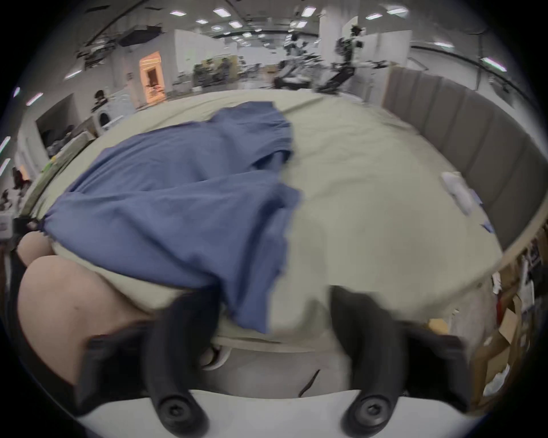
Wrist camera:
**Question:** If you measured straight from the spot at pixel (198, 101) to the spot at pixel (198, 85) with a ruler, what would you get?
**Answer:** ~620 centimetres

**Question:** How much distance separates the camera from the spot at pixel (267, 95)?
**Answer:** ~50 centimetres

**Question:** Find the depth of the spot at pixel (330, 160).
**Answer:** ~21 centimetres

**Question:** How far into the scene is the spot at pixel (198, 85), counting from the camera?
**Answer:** ~418 centimetres

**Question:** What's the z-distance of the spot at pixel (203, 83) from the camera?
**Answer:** ~441 centimetres

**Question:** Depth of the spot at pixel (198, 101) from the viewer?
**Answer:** ~51 centimetres

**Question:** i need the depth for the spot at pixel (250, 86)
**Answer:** ~357 centimetres

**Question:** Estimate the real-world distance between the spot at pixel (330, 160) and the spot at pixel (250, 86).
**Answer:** ~505 centimetres

